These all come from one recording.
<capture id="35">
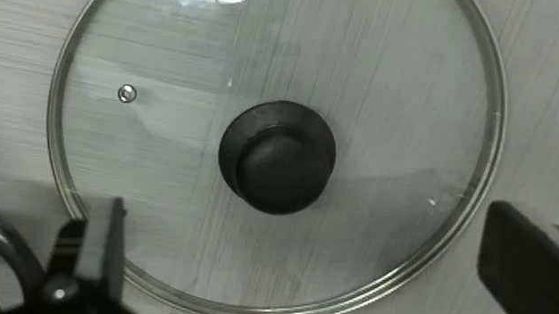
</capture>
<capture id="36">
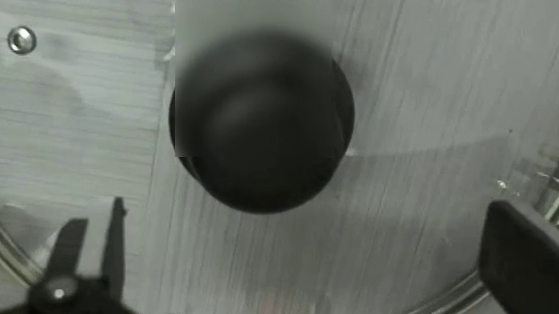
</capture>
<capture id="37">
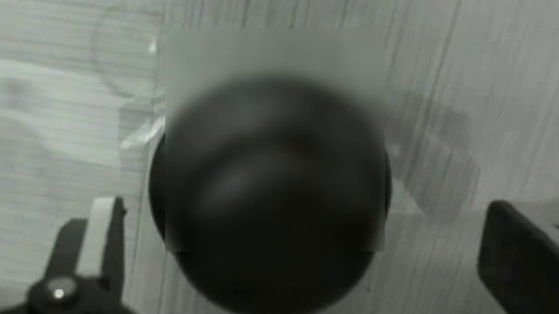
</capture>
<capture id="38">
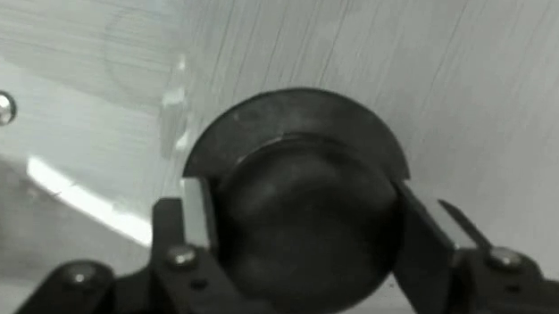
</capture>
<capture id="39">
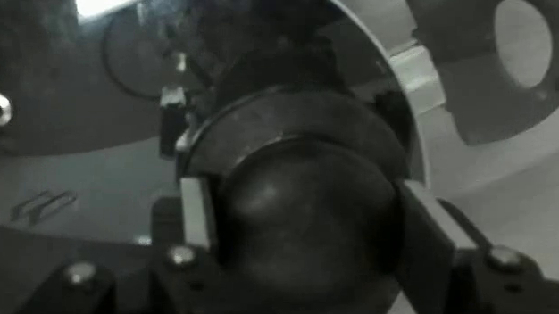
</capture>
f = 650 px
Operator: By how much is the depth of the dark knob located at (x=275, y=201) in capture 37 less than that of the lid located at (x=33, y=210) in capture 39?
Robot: 5.5 cm
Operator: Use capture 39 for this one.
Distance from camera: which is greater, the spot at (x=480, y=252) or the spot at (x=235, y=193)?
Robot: the spot at (x=235, y=193)
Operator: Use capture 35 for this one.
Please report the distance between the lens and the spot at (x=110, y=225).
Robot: 13.6 cm
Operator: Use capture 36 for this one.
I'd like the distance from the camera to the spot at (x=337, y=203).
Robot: 27.5 cm
